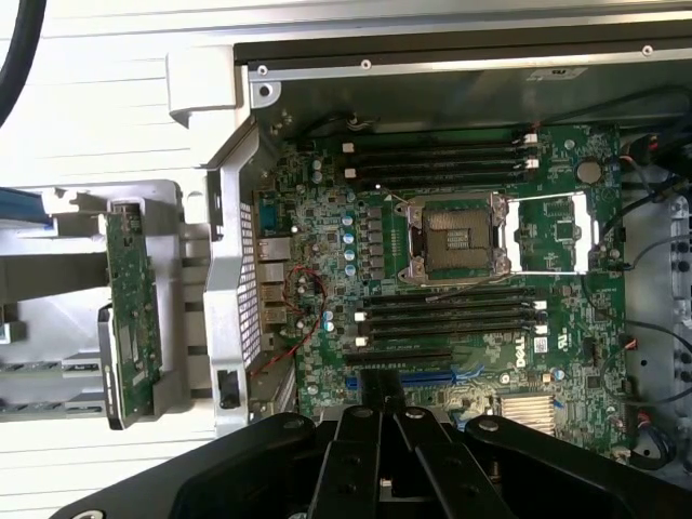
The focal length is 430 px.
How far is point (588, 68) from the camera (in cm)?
22.1
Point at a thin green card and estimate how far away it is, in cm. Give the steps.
Pixel: (132, 313)
Opposite edges: (118, 205), (136, 418)
Size in the image = √((136 - 118)² + (418 - 205)²) = 214 px
True size ≈ 16.0 cm
Depth = focal length × true size / size in the image = 430 × 16.0 / 214 = 32.1 cm
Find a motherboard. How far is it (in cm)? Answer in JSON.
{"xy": [455, 325], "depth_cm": 36.1}
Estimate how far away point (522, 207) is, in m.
0.360
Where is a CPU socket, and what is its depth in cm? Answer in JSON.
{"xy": [455, 237], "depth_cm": 35.8}
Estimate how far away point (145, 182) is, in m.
0.373
